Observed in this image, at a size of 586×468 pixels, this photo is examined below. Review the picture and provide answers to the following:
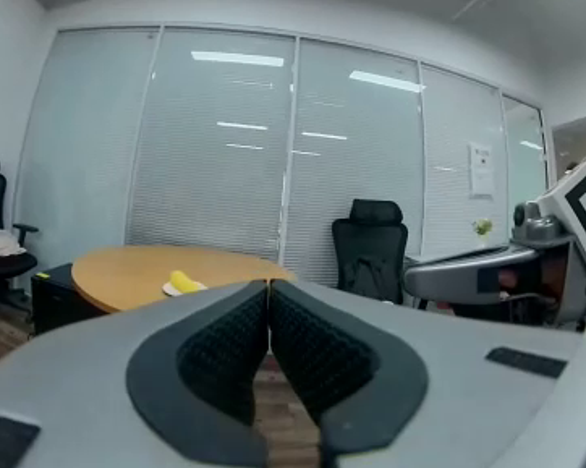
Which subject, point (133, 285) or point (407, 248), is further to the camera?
point (407, 248)

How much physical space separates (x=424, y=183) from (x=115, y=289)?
2.042 m

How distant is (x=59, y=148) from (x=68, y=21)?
1235 millimetres

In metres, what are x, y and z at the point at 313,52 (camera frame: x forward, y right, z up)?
(1.511, 0.186, 1.352)

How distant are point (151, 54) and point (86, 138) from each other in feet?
2.701

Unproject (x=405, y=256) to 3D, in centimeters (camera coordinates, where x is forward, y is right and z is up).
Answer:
(185.1, 85.2, -19.8)

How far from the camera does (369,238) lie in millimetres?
1661

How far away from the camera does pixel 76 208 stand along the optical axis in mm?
1415

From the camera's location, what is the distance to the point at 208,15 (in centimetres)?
132.2

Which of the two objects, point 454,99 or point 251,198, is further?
point 454,99

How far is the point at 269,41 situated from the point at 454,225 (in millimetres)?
2122

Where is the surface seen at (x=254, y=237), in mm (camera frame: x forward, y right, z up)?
(1649, -253, -27)

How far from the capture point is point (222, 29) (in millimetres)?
1361

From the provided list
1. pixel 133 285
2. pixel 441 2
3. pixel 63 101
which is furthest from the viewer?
pixel 441 2

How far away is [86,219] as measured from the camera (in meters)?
1.442

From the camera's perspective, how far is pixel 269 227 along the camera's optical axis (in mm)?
1655

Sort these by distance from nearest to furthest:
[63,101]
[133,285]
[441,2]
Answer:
1. [133,285]
2. [63,101]
3. [441,2]

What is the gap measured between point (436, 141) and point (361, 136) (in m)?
0.696

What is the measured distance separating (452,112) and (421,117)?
37.2cm

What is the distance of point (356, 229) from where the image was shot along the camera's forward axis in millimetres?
1660

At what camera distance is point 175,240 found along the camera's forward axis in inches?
61.70

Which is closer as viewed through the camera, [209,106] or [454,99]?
[209,106]

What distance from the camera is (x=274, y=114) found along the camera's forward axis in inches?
60.64
